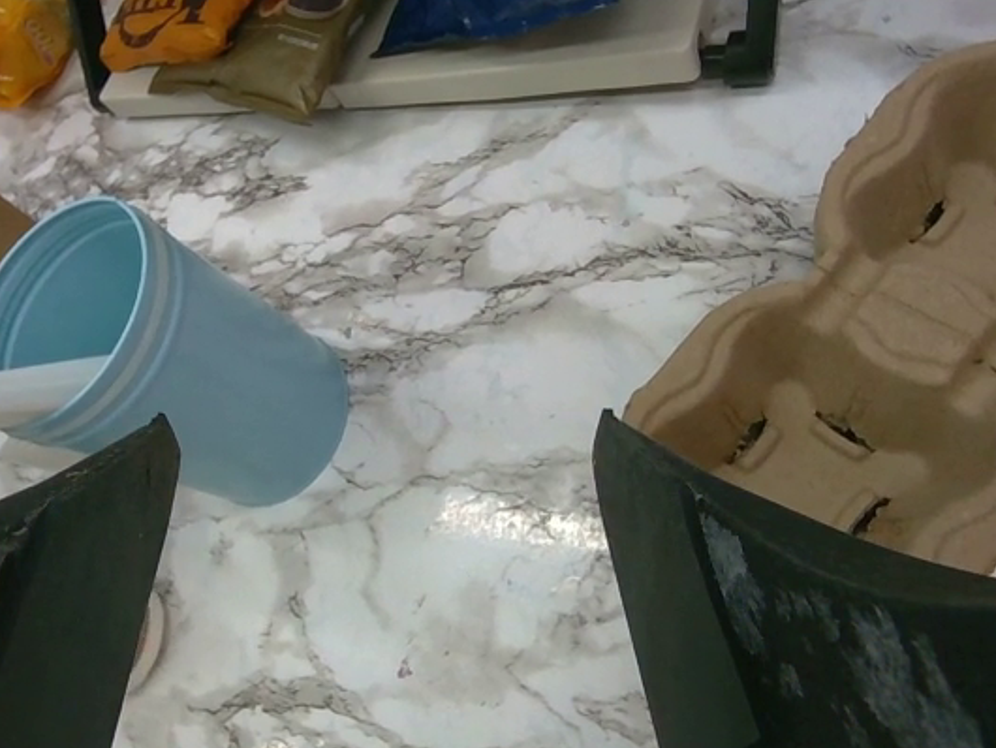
Looking through the camera, the brown cardboard cup carrier at (878, 356) is about 23.1 centimetres away.
The horizontal offset in the image from the tool tip to the brown cardboard cup carrier at (878, 356) is 15.4 centimetres to the right.
